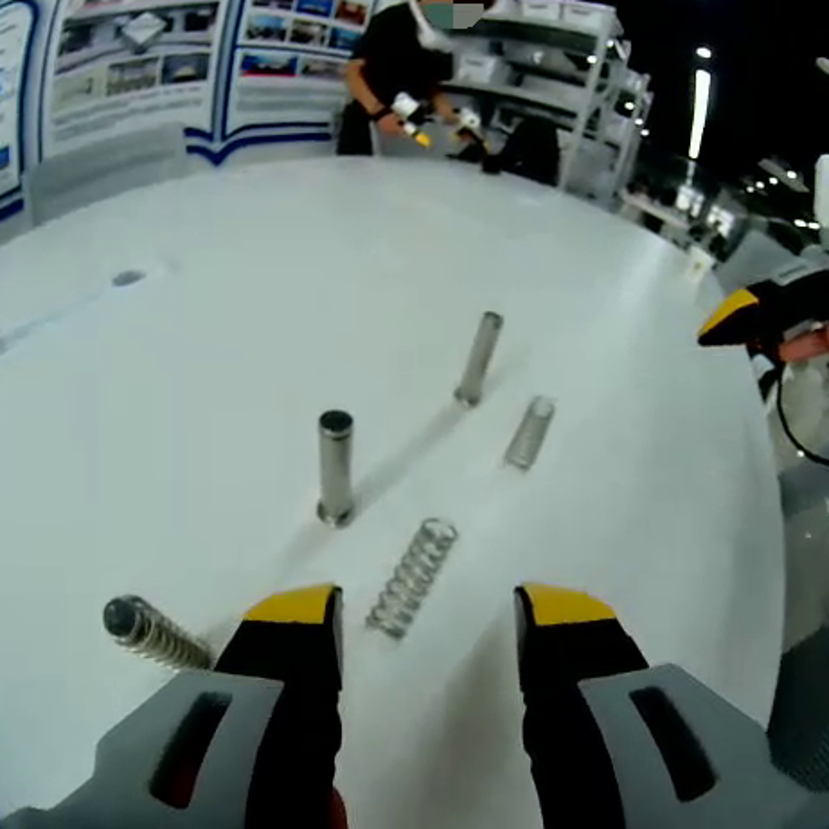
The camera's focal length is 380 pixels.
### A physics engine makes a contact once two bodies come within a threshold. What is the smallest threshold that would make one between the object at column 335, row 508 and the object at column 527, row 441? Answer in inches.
3.4

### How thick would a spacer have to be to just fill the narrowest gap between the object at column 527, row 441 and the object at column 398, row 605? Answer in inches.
2.1

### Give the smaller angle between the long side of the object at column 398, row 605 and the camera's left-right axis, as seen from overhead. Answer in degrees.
63

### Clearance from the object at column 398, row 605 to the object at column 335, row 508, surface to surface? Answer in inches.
1.1

